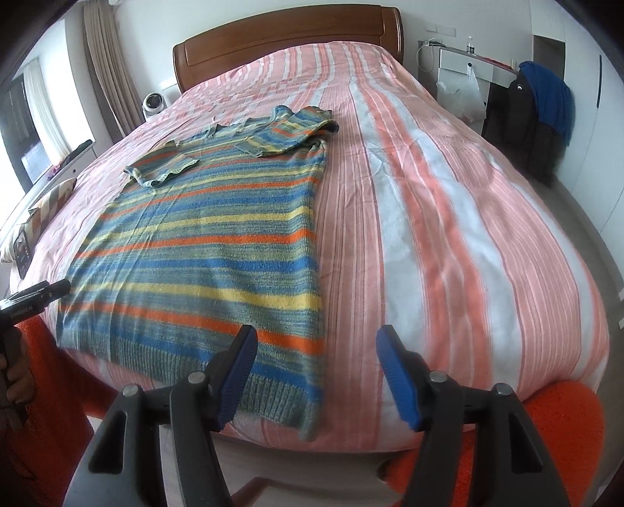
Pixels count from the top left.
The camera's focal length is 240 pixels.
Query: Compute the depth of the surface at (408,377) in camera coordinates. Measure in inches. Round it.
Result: Around 3 inches.
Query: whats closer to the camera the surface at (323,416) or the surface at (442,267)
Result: That's the surface at (323,416).
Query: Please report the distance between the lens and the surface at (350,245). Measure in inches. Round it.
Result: 7 inches from the camera.
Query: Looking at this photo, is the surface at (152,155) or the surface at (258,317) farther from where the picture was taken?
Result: My answer is the surface at (152,155).
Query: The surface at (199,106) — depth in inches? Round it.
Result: Roughly 31 inches.
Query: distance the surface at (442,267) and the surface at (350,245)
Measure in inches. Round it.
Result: About 3 inches.
